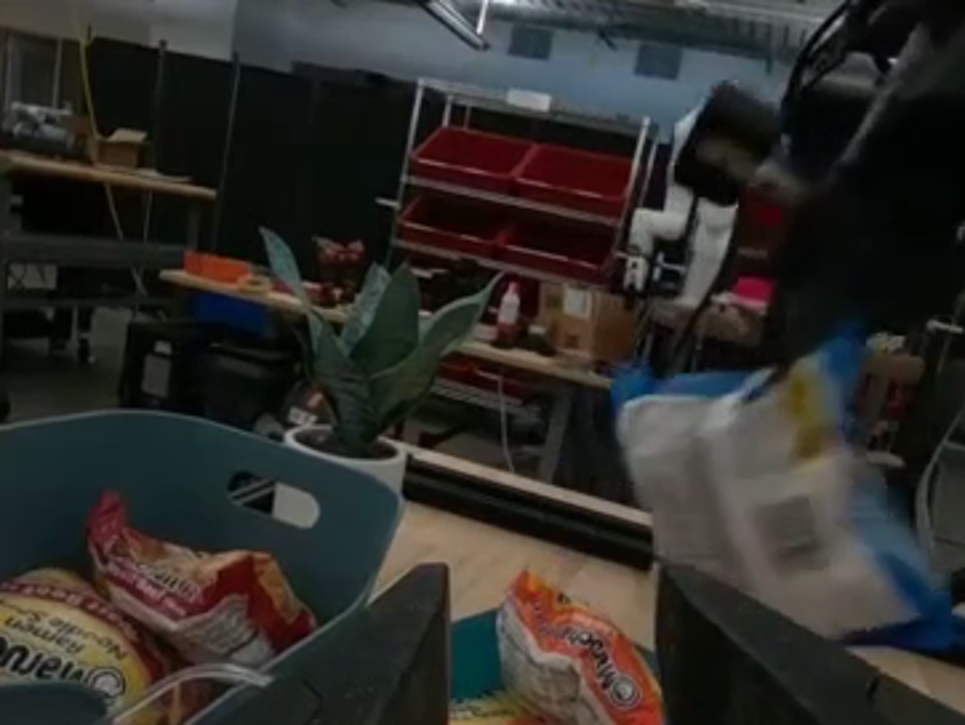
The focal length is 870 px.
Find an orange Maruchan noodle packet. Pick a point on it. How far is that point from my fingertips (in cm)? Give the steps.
Where the fingertips would meet: pixel (569, 610), depth ~ 11.0 cm
Orange Maruchan noodle packet: pixel (579, 678), depth ~ 39.0 cm
Ahead = object depth - fingertip depth = 39.0 - 11.0 = 28.0 cm
Right of the fingertips ~ 3.1 cm
Down from the fingertips ~ 8.0 cm
Distance = sqrt(ahead**2 + right**2 + down**2) = sqrt(28.0**2 + 3.1**2 + 8.0**2) = 29.3 cm
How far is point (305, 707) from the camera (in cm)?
6.8
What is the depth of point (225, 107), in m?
3.844
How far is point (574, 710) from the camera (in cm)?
39.3
